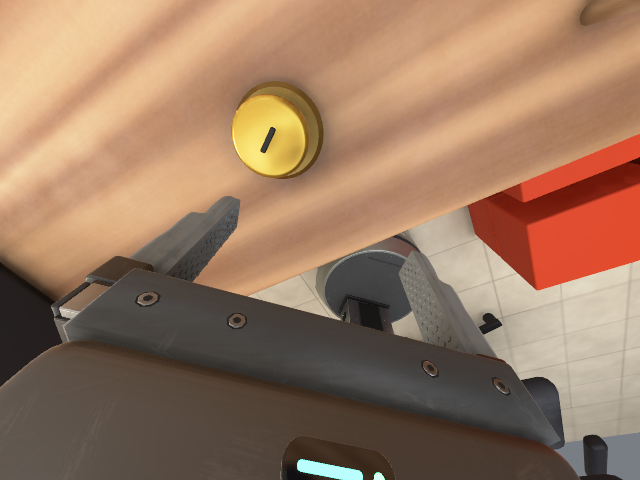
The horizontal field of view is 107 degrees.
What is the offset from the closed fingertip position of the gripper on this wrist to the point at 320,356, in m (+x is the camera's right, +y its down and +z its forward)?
(-0.003, 0.028, -0.097)

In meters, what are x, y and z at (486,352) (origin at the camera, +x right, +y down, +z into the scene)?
(0.064, 0.043, 0.091)

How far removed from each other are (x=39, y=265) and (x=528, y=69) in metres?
0.573

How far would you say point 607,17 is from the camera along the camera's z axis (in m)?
0.158

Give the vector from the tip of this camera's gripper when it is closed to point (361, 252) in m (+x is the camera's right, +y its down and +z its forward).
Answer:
(0.178, 0.055, 0.885)

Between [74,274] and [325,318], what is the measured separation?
1.365 ft

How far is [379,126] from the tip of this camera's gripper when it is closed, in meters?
0.127

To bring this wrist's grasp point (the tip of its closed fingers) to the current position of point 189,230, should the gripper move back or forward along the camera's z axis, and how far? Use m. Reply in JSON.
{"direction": "back", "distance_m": 0.051}

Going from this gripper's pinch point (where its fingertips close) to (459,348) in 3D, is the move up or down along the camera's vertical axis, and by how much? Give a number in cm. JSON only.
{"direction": "down", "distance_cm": 4.3}

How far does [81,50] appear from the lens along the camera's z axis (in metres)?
0.196

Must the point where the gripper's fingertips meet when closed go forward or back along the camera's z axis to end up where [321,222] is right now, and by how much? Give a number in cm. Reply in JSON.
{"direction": "forward", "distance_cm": 10.9}

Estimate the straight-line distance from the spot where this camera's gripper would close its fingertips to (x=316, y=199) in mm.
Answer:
105

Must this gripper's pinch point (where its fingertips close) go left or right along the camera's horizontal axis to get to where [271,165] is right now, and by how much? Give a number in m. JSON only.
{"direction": "left", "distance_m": 0.042}

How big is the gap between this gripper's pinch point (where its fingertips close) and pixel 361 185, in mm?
109

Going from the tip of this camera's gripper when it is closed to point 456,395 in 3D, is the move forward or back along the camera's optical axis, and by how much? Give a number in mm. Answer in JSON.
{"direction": "back", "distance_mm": 95}

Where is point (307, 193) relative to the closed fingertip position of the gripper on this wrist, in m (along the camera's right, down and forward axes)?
(-0.016, -0.047, 0.094)

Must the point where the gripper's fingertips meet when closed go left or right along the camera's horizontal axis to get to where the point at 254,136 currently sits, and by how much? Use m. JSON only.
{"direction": "left", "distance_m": 0.053}

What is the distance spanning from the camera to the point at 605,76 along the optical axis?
0.613ft

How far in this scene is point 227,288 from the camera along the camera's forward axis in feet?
1.039

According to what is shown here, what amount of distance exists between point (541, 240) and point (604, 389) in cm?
215.5
